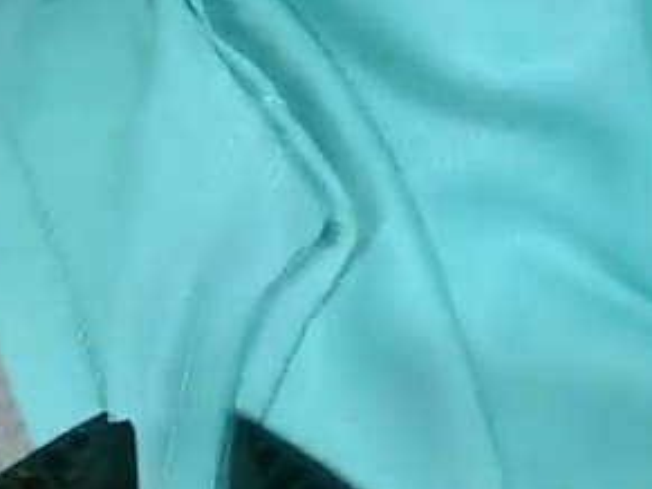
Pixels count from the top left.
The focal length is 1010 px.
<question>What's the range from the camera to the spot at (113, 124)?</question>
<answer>Approximately 156 mm.</answer>
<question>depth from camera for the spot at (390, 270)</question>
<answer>Approximately 161 mm.</answer>
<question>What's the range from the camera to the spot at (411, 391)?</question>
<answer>Approximately 170 mm.</answer>
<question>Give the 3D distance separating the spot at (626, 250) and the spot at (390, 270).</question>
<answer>Approximately 36 mm.</answer>
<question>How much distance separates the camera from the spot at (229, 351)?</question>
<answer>Approximately 162 mm.</answer>
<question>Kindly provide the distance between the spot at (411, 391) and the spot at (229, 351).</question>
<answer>Approximately 31 mm.</answer>
